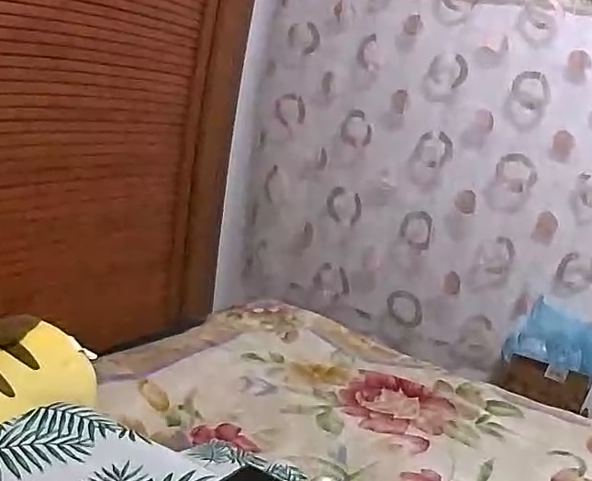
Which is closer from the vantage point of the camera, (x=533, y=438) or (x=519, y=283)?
(x=533, y=438)

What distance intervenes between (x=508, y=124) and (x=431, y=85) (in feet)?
1.08

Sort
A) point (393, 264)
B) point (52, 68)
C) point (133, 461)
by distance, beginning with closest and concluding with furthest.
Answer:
point (133, 461) < point (52, 68) < point (393, 264)

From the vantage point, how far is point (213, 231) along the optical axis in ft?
8.03

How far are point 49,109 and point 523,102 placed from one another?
163.1 cm

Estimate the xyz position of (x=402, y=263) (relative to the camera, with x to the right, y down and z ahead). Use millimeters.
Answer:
(422, 88, 2238)

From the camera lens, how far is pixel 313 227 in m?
2.41

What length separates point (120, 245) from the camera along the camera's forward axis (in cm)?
132.0

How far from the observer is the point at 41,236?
1091mm

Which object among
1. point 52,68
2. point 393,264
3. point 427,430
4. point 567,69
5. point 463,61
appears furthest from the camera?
point 393,264

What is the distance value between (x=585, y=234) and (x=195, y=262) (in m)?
1.39

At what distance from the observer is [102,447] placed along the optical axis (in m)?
0.48

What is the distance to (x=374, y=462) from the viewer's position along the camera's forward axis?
993 mm

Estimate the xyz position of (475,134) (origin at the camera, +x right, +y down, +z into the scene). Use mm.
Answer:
(666, -428, 2064)

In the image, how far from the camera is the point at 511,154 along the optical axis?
2012 mm

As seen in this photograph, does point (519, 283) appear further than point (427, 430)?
Yes

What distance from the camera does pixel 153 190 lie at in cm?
138.8

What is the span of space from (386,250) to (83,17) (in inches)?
60.41

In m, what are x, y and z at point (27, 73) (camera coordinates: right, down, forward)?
(-0.507, -0.347, 0.973)

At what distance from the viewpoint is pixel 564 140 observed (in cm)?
191.6

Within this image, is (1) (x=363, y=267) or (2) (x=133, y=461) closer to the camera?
(2) (x=133, y=461)

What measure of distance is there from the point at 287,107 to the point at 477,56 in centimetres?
81.8

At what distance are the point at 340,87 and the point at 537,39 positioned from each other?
0.81 m
